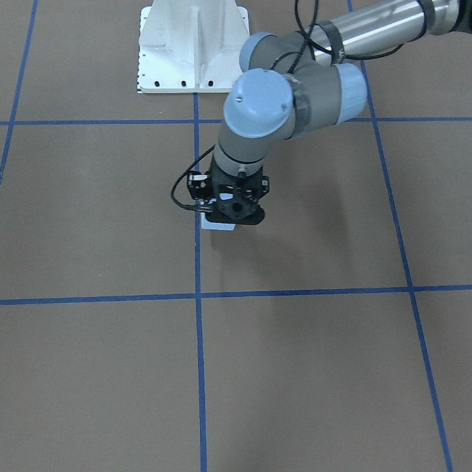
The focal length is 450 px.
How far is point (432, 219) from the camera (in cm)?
92.4
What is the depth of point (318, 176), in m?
0.96
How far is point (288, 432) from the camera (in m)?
0.75
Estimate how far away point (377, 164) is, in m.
0.97
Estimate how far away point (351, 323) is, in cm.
82.8
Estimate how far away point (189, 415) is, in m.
0.75
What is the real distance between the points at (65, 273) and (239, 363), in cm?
36.1
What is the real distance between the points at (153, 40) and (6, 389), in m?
0.79
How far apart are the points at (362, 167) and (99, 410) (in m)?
0.70
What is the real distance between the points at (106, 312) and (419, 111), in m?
0.81
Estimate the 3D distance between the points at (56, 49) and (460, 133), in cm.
95.1
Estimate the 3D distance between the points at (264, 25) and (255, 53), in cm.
52.6
